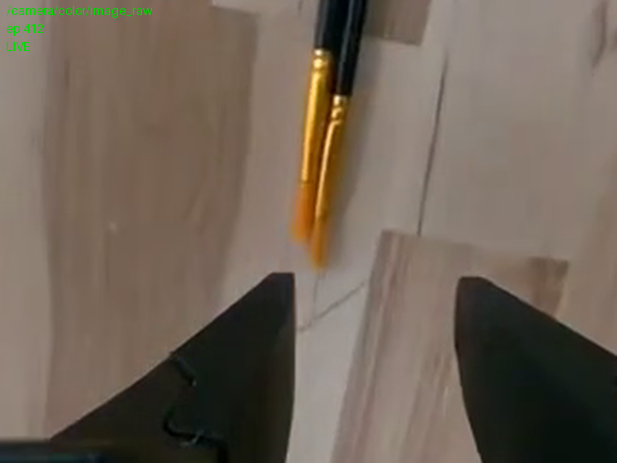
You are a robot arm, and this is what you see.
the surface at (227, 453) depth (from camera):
0.06 m
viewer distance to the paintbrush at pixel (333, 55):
0.14 m
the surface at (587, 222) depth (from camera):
0.15 m
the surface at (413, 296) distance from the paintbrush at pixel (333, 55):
0.06 m
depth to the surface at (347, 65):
0.14 m
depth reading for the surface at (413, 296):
0.15 m
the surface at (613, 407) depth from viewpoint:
0.06 m
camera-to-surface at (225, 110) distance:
0.14 m
